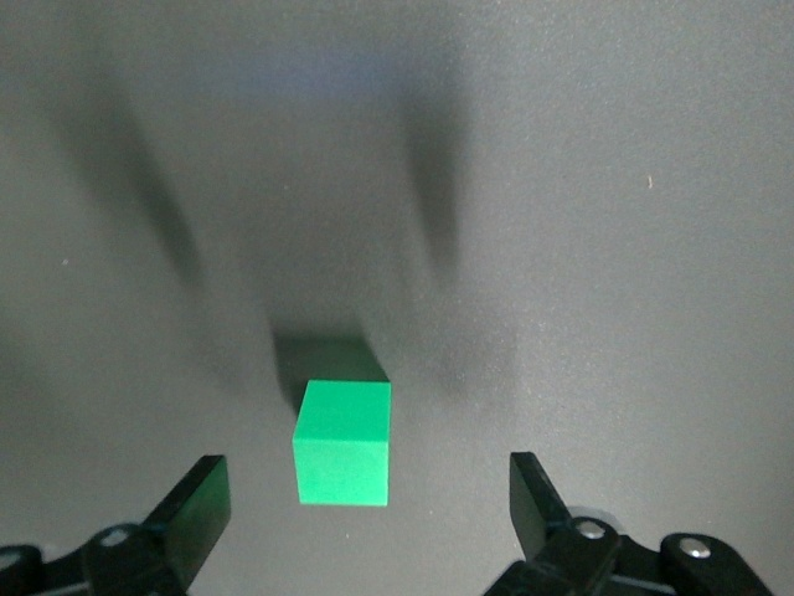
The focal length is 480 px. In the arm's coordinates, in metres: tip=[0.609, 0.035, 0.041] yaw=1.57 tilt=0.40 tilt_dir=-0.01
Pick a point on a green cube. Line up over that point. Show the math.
Green cube: at (344, 445)
Spot straight below the gripper: (372, 458)
Gap right in the image ≈ -0.010 m
Gap up in the image ≈ 0.006 m
Image right, in the arm's axes = (cos(yaw), sin(yaw)) = (cos(1.57), sin(1.57)) = (0.001, 1.000)
Image up, in the arm's axes = (-sin(yaw), cos(yaw)) = (-1.000, 0.001)
Move = gap right × image right + gap up × image up = -0.010 × (0.001, 1.000) + 0.006 × (-1.000, 0.001) = (-0.006, -0.010) m
Target = tip + move = (0.609, 0.035) + (-0.006, -0.010) = (0.603, 0.025) m
Length of the move = √((-0.006)² + (-0.010)²) = 0.012 m
Lined up already (within 0.02 m)? 0.012 < 0.02, so yes
